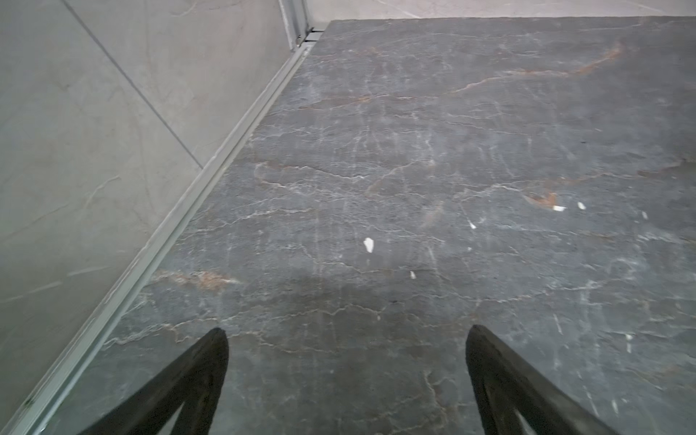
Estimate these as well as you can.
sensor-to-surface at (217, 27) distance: 11.5 in.
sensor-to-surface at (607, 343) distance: 4.9 in.
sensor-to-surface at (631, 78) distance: 8.9 in.
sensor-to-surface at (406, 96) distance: 10.2 in.
